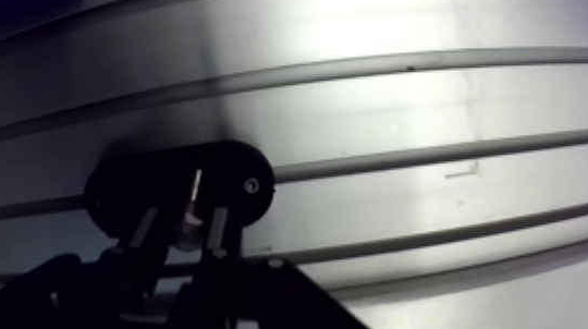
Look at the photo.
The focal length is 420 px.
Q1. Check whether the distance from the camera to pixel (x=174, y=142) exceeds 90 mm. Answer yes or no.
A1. yes

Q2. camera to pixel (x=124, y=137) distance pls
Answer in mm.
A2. The range from the camera to pixel (x=124, y=137) is 207 mm.

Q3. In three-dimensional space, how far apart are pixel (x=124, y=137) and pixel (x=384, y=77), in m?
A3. Pixel (x=124, y=137) and pixel (x=384, y=77) are 0.138 m apart.

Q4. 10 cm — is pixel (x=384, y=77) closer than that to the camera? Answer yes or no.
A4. no

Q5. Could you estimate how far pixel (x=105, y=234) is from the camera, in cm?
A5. From the lens, pixel (x=105, y=234) is about 22.3 cm away.

